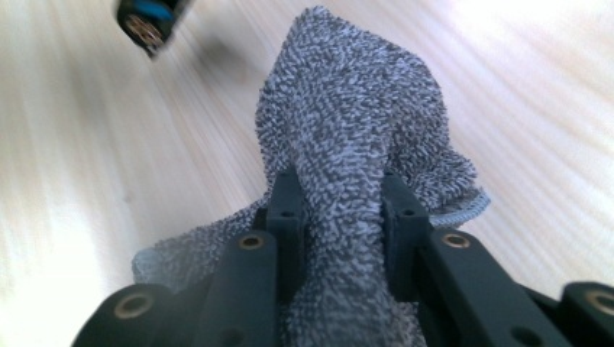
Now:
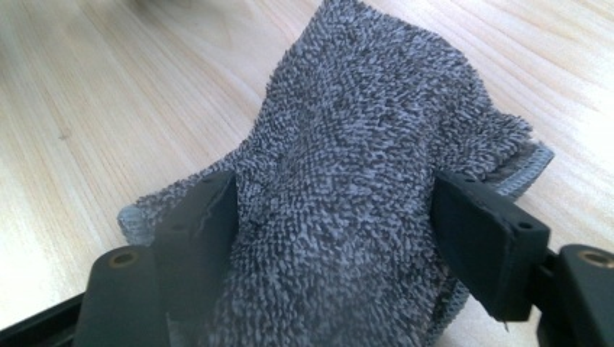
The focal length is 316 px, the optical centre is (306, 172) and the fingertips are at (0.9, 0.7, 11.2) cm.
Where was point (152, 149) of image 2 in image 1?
[193, 213]
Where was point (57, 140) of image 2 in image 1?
[122, 202]
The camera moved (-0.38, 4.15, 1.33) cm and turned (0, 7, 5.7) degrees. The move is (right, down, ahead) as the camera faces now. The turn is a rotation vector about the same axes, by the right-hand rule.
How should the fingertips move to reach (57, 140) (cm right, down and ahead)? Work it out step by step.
Match in image 1: (122, 202)
Lens distortion: small
Without the rotation = (122, 202) rotated by (0, -7, -5.7) degrees = (71, 226)
Parallax in y = 226 - 140 = 86 px
Pixels from centre = 226 - 172 = 54 px
Depth = (focal length * move down - pixels from centre * move ahead) / parallax = (316 * 4.15 - 54 * 1.33) / 86 = (1311.4 - 71.82) / 86 = 1239.58 / 86 = 14.4 cm
Right of the camera ~ -11.5 cm
Down from the camera ~ -1.5 cm
Offset = (right, down, depth) - fingertips = (-11.5, -1.5, 14.4) - (0.9, 0.7, 11.2) = (-12.4, -2.2, 3.2) cm
Between the fingers? no
